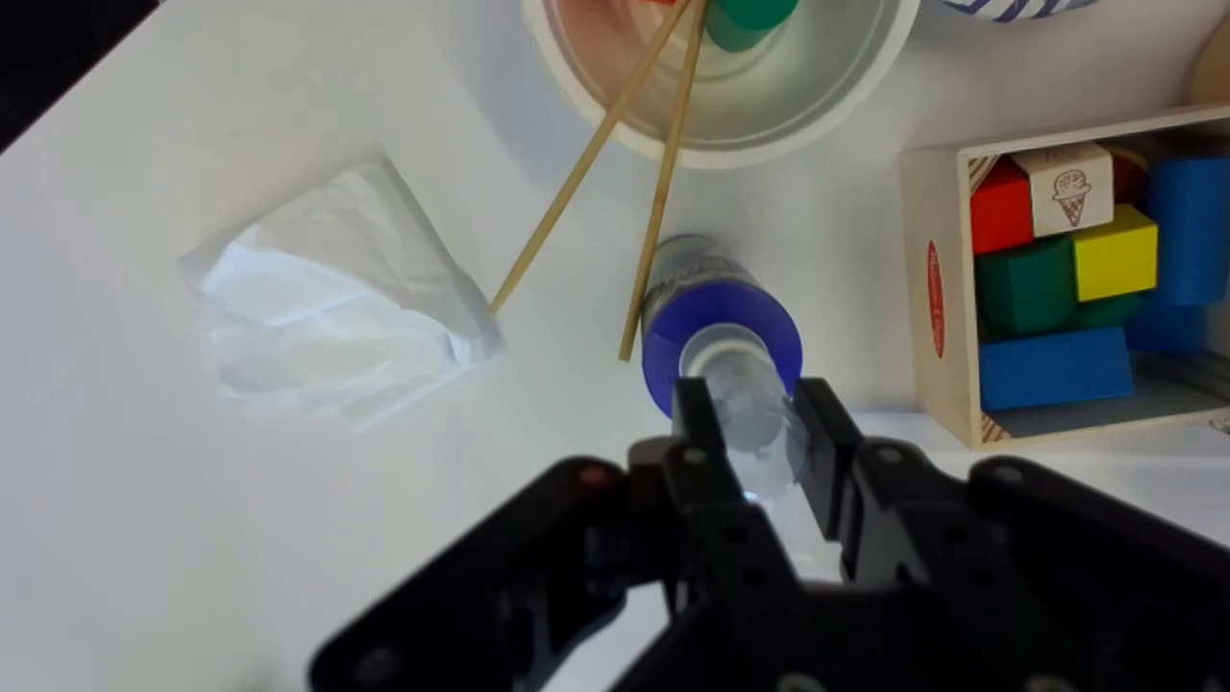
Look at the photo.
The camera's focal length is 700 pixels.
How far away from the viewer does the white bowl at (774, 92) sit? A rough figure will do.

320 mm

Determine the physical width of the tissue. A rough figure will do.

131 mm

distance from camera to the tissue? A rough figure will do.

348 mm

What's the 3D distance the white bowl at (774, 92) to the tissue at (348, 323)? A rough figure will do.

231 mm

